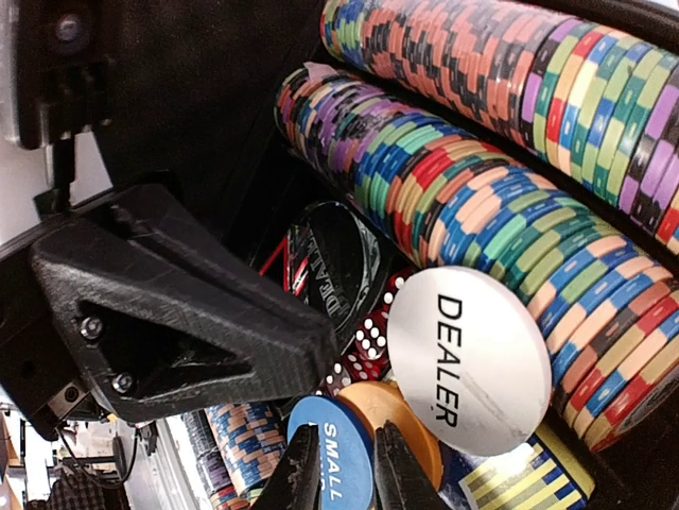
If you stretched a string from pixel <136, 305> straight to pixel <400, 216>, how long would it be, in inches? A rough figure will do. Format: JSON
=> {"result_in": 3}
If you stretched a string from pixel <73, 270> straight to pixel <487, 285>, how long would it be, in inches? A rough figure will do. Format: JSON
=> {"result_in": 4}
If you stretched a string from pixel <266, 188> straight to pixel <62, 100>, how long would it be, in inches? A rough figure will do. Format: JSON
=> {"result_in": 5}
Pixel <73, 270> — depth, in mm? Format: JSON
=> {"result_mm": 70}
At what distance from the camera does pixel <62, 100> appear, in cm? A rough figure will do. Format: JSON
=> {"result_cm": 7}
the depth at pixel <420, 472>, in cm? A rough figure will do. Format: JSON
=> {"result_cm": 7}
